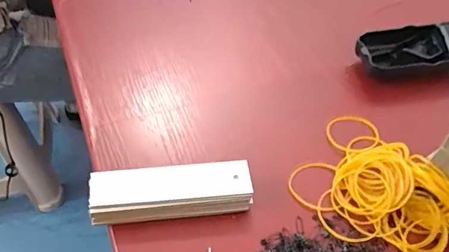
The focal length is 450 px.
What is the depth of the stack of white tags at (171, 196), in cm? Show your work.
Opposite edges: (88, 200), (252, 186)
True size ≈ 13.4 cm
Apparent size = √((252 - 88)² + (200 - 186)²) = 165 px
Depth = focal length × true size / apparent size = 450 × 13.4 / 165 = 36.5 cm
